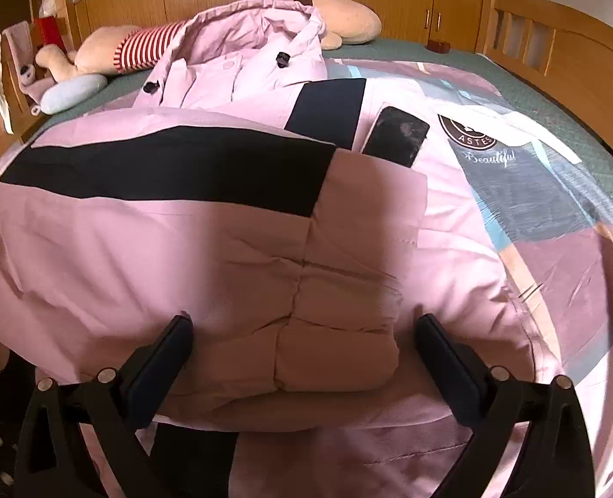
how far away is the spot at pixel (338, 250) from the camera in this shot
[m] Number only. 0.101
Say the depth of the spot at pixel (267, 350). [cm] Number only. 9.4
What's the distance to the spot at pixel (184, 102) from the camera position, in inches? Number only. 9.8
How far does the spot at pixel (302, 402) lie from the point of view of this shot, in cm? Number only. 8.8
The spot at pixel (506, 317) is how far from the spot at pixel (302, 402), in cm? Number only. 10.2
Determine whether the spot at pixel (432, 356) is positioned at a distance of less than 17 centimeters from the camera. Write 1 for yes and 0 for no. 1
